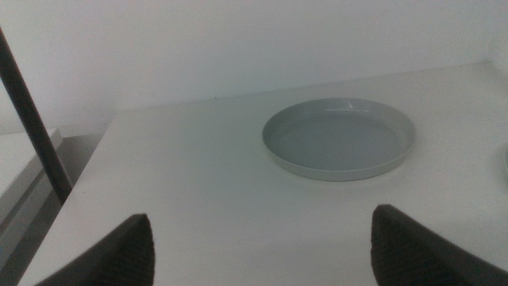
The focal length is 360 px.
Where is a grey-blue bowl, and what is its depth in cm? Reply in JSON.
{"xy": [340, 137], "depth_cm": 47.7}
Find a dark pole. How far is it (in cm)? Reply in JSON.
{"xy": [32, 119], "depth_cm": 39.1}
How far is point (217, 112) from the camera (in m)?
0.601
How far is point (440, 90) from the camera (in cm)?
57.4
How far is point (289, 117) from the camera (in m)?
0.528
